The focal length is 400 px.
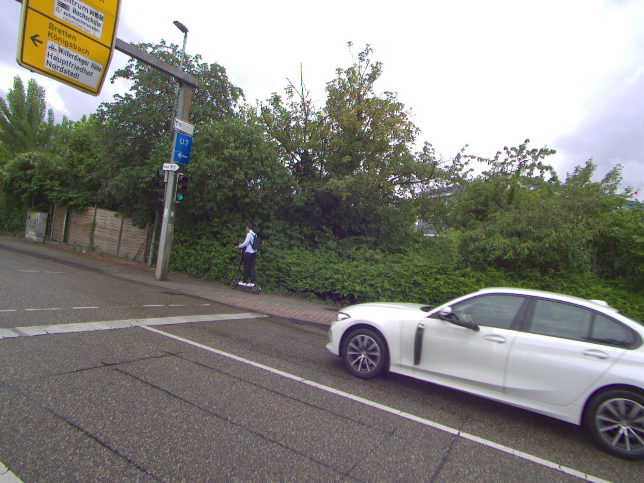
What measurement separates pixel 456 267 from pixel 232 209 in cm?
760

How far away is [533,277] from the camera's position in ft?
38.0

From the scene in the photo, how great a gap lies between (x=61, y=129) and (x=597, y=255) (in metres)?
25.0

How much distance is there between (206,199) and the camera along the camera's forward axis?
12528 millimetres

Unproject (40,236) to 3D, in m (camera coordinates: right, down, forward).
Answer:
(-13.34, -0.22, 19.34)

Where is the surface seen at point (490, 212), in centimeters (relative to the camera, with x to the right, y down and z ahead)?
(612, -102, 1424)

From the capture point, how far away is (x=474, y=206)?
50.5 feet

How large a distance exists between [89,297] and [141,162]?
7.54 meters

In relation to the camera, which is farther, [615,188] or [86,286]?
[615,188]

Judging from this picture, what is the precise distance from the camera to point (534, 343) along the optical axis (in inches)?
167

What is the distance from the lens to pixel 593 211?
511 inches

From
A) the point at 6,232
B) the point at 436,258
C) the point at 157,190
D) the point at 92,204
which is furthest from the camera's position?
the point at 6,232

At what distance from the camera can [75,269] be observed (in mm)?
13142

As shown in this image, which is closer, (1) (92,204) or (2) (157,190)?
(2) (157,190)

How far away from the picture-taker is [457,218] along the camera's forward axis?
14.7 metres

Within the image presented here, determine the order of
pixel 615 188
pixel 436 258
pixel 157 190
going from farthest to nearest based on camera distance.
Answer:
pixel 615 188
pixel 157 190
pixel 436 258

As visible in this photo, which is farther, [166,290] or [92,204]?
[92,204]

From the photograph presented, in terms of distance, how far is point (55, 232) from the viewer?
19375 millimetres

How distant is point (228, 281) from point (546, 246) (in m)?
9.70

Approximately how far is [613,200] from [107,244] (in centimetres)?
2005

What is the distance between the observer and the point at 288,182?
43.6ft

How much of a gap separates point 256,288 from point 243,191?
114 inches

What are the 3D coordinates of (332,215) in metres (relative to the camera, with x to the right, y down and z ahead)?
(0.39, -0.92, 14.40)
